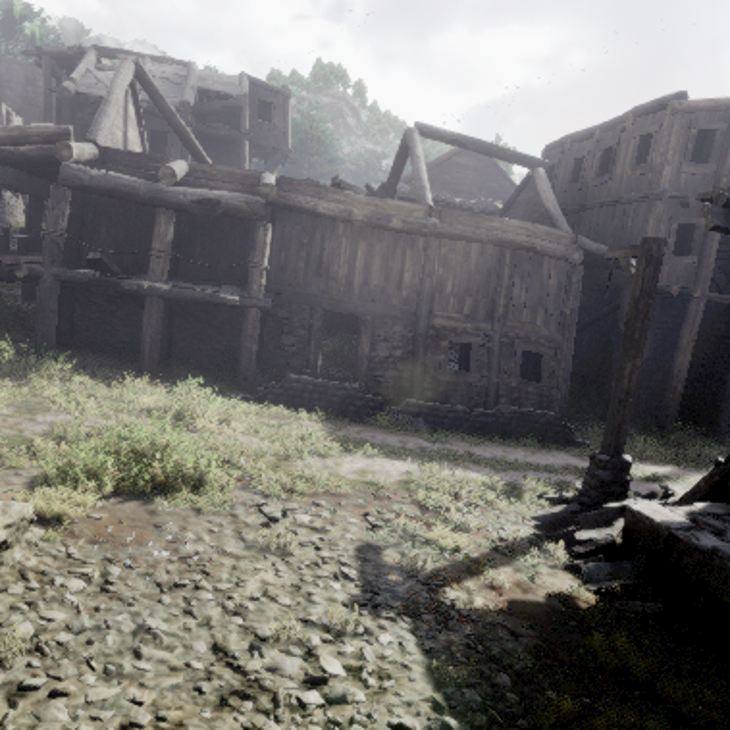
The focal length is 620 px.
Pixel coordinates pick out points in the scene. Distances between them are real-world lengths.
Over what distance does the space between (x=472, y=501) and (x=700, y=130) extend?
16.7 m

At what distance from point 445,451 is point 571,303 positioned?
8777 millimetres

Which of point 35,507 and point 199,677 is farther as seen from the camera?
point 35,507

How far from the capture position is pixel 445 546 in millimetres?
8100

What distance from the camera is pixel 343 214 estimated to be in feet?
60.2

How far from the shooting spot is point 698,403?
945 inches

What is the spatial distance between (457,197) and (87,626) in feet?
114

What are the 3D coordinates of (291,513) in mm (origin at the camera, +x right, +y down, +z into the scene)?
(-997, 2075, 8406)

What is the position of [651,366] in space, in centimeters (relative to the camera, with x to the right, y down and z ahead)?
(1109, 12, 2331)

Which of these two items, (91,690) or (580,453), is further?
(580,453)

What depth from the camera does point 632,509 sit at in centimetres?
829

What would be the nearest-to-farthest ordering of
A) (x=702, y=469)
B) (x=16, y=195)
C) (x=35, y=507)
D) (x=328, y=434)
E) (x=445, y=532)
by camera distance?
(x=35, y=507) → (x=445, y=532) → (x=328, y=434) → (x=702, y=469) → (x=16, y=195)

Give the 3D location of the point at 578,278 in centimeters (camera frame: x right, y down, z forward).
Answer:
(674, -262, 1954)

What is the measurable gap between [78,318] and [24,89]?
4032 cm

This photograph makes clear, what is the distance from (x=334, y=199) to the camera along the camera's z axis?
18370 millimetres

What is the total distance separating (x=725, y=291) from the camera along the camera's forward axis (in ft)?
76.5

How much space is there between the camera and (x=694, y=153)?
22038mm

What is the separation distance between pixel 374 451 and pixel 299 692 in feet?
23.6

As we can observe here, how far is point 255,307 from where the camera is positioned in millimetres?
16061

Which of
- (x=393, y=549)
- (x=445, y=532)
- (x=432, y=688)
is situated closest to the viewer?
(x=432, y=688)

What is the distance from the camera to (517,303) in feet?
63.6

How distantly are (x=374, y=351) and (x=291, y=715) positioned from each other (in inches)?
584

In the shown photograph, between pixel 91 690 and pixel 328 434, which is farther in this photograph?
pixel 328 434
